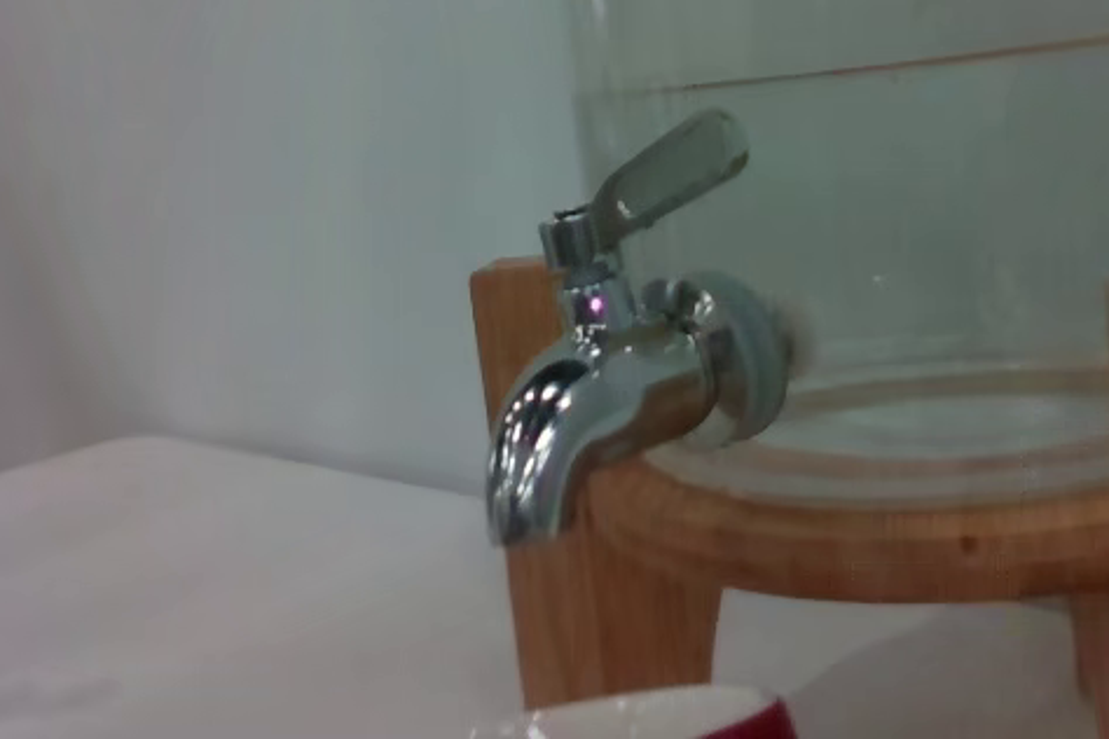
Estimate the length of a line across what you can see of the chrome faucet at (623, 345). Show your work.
Actual size ≈ 4.5 cm
Edges: (557, 212), (670, 441)
Size in the image = √((670 - 557)² + (441 - 212)²) = 255 px
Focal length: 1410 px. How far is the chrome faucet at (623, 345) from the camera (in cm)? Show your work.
Depth = focal length · actual size / size in the image = 1410 · 4.5 / 255 = 24.9 cm
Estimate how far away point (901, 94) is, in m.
0.251
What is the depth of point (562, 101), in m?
0.557
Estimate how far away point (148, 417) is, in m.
0.817
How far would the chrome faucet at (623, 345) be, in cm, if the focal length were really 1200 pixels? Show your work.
Depth = focal length · actual size / size in the image = 1200 · 4.5 / 255 = 21.2 cm
